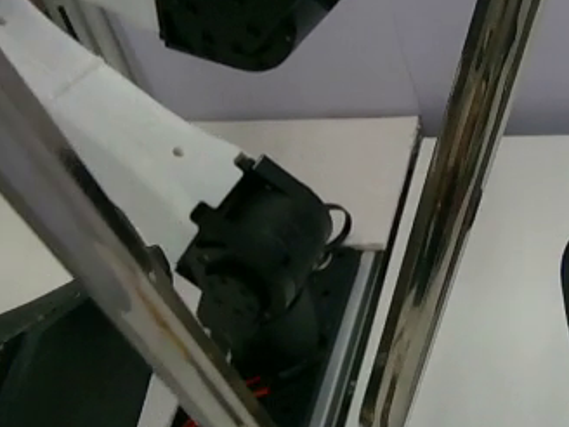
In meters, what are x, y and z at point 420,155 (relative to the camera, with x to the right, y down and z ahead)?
(0.130, -0.055, 0.641)

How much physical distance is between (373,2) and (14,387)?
1.850 feet

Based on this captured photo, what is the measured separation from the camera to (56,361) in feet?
0.35

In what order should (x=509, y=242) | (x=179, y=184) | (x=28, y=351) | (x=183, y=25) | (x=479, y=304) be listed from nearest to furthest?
1. (x=28, y=351)
2. (x=183, y=25)
3. (x=179, y=184)
4. (x=479, y=304)
5. (x=509, y=242)

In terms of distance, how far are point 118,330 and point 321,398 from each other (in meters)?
0.35

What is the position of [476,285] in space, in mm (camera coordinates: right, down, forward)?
(142, 53, 498)

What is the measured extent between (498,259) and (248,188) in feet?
0.70

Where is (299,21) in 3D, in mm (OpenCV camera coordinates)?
(6, -75, 266)

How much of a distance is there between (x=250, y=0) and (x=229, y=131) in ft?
1.58

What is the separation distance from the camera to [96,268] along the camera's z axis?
117 mm

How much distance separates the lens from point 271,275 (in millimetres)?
393

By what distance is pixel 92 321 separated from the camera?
4.71 inches

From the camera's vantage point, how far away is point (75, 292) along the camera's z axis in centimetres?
12.0

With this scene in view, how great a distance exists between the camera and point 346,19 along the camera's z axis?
62.7 centimetres

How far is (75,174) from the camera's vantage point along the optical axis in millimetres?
109

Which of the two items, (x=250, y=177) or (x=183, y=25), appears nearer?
(x=183, y=25)

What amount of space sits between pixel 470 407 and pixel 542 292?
0.11 meters

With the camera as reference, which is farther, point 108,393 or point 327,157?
point 327,157

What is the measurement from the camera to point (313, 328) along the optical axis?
472 mm

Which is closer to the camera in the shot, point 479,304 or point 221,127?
point 479,304

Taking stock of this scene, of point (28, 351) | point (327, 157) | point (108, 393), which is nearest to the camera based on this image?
point (28, 351)

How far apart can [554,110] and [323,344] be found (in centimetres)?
31.7

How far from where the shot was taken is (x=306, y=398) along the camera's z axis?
18.23 inches
